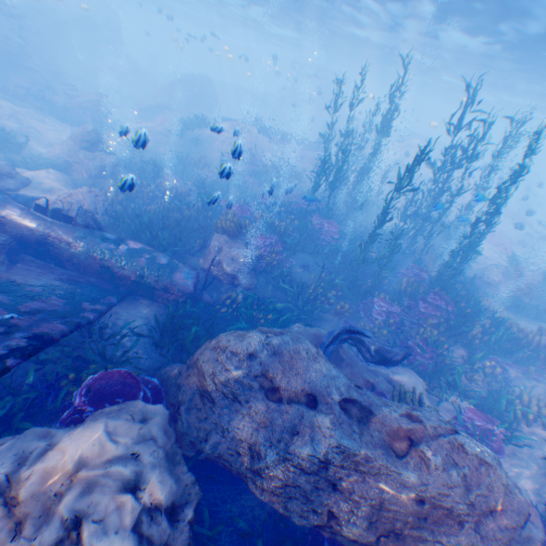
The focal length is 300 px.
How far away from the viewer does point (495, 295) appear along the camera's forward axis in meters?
15.4

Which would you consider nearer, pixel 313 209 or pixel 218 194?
pixel 218 194

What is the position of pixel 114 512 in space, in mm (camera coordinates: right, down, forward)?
(-1690, 2541, 3176)

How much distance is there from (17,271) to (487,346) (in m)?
14.6

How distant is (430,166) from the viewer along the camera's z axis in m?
13.0

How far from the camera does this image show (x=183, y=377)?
6163mm

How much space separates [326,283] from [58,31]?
3938 cm

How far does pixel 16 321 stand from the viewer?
531cm

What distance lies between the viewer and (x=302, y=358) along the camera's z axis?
19.6 feet

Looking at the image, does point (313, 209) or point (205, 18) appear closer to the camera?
point (313, 209)

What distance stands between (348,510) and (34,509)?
13.6 feet

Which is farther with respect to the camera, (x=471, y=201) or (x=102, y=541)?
(x=471, y=201)

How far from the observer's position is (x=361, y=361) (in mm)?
9185

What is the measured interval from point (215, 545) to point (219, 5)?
4326 cm

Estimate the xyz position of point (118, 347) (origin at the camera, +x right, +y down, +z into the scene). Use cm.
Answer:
(-370, 178, 709)

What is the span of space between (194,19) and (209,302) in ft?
182

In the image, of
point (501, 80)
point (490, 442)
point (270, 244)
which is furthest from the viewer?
point (501, 80)

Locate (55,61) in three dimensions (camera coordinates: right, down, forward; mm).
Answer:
(-19693, -19104, 26106)

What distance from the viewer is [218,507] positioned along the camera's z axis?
5.38 meters

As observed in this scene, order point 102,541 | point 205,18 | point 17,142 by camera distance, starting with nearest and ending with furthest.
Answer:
1. point 102,541
2. point 17,142
3. point 205,18

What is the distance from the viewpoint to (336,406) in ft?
17.5

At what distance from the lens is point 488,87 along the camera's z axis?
106 ft

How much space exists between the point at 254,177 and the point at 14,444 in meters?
19.4
